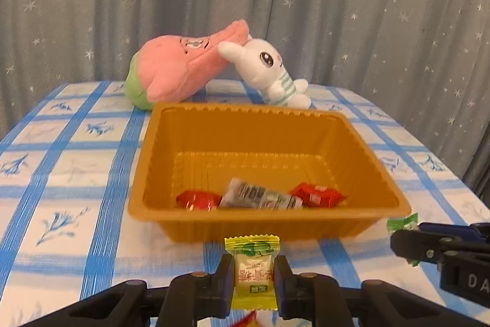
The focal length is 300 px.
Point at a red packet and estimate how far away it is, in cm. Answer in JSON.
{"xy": [318, 196], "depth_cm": 33.4}
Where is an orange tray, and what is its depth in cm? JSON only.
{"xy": [195, 145], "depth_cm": 40.3}
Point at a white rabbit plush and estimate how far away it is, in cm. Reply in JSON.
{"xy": [258, 60], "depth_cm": 46.8}
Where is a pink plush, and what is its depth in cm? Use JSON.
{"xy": [173, 66], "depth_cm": 45.0}
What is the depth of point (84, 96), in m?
0.549
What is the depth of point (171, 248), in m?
0.281
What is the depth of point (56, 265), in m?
0.235
